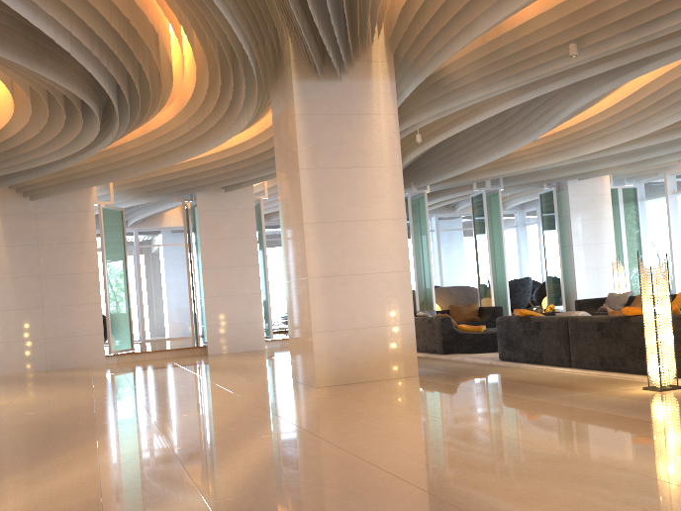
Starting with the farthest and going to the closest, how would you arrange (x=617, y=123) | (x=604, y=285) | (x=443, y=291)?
1. (x=443, y=291)
2. (x=604, y=285)
3. (x=617, y=123)

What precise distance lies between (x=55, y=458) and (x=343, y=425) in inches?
82.9

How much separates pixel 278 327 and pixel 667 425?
19656 mm

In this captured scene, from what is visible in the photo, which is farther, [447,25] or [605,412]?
[447,25]

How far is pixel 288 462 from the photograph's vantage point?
17.8 ft

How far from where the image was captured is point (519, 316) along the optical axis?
10816 millimetres

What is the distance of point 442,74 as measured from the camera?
11.7 m

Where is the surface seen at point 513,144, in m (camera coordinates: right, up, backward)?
(3.25, 2.10, -16.38)

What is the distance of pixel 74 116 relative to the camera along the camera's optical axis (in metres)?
12.9

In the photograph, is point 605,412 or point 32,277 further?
point 32,277

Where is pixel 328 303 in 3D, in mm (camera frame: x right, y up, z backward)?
(-137, -551, -10093)

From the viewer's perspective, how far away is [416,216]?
21.7m

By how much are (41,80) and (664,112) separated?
9705 millimetres

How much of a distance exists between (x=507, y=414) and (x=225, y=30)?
4513mm

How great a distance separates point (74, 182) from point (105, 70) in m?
7.79

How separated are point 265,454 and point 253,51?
15.6 feet

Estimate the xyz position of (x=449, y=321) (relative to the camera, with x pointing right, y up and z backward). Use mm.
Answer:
(1657, -998, -13195)

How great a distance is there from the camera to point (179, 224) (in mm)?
26350

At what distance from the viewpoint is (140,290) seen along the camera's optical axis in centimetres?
2622

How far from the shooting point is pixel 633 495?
12.5 feet

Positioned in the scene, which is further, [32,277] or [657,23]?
[32,277]

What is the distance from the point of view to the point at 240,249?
19.5 metres

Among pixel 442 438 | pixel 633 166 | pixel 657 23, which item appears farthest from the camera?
pixel 633 166
